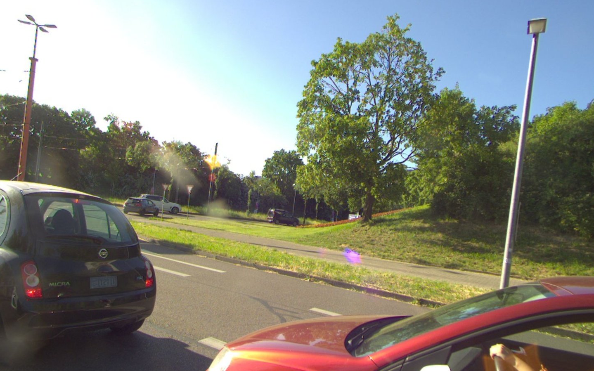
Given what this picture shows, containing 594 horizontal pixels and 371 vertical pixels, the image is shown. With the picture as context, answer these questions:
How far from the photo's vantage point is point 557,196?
1882 cm

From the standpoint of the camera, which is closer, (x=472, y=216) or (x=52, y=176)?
(x=472, y=216)

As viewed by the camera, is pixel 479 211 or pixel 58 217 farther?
pixel 479 211

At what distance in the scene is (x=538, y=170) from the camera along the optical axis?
2034 cm

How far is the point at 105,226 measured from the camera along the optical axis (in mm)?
4006

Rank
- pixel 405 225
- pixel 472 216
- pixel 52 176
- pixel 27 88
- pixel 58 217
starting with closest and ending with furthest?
pixel 58 217 → pixel 472 216 → pixel 405 225 → pixel 27 88 → pixel 52 176

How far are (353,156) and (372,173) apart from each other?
4.96 ft

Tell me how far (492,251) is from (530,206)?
374cm

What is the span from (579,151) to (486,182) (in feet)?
13.8

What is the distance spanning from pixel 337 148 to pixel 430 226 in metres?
6.33

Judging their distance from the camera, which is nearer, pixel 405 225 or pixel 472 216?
pixel 472 216

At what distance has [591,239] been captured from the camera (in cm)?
1737

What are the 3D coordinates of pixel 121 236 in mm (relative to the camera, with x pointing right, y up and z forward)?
(-1844, -517, 4132)

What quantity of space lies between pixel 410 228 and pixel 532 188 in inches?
225

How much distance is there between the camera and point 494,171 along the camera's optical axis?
68.3 feet

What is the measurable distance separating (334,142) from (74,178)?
2397 inches

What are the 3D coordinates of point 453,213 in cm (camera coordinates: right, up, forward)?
(823, -144, 2217)

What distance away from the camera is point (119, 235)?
4.09 m

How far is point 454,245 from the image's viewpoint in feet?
61.6

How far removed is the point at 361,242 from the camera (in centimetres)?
2113

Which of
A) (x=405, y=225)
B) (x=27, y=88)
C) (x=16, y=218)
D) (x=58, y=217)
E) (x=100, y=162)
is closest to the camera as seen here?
(x=16, y=218)

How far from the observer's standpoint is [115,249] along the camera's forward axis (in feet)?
12.7

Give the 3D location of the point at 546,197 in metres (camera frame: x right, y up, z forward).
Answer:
(11.09, -0.55, 19.18)
